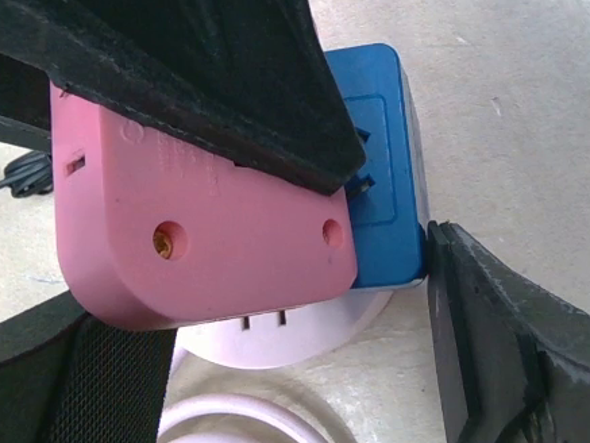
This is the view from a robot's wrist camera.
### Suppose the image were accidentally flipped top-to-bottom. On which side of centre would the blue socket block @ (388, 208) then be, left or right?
Right.

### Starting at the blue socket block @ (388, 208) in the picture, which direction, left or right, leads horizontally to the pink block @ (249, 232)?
Left.

